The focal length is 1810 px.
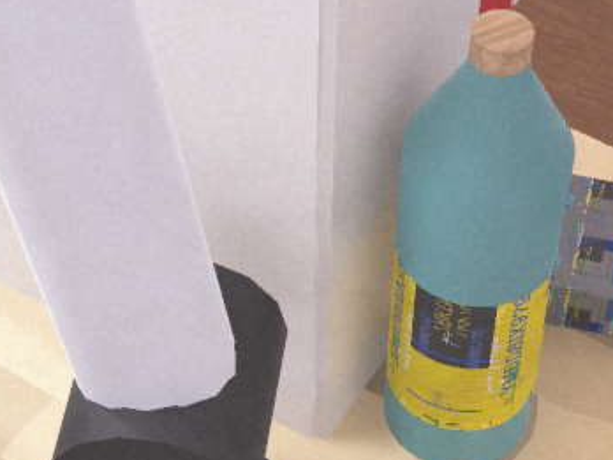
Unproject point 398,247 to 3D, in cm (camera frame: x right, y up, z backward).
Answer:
(5.0, -0.9, -97.5)

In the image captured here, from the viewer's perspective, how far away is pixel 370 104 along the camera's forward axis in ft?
3.01

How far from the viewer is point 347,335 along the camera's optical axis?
1041mm

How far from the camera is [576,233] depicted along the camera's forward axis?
1.15m

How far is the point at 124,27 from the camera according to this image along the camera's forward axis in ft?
2.33

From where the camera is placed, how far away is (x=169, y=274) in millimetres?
801

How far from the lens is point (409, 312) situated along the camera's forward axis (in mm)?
992

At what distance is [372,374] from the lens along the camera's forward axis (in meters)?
1.12

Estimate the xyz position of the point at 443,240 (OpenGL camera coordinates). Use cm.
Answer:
(7.0, -0.5, -92.9)

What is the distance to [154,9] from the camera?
89.3 centimetres

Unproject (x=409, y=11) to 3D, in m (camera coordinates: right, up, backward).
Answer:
(0.051, 0.109, -0.911)

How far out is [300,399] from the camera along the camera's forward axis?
1.06 m
